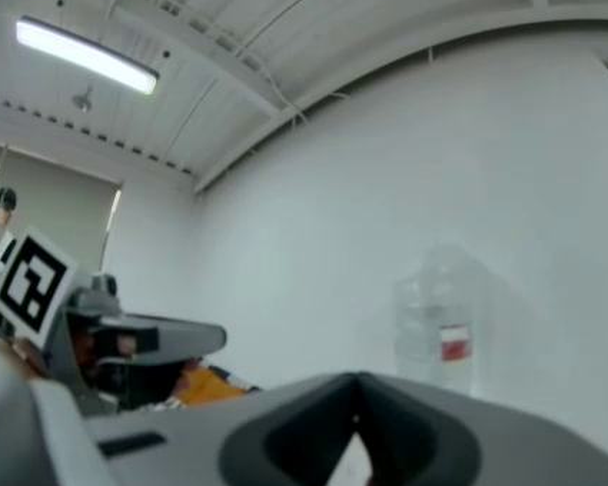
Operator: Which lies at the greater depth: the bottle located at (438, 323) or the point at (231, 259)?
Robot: The point at (231, 259).
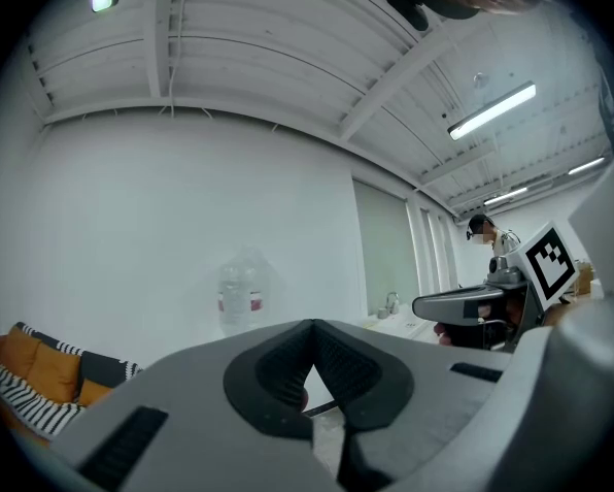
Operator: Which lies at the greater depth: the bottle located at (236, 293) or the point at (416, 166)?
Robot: The point at (416, 166).
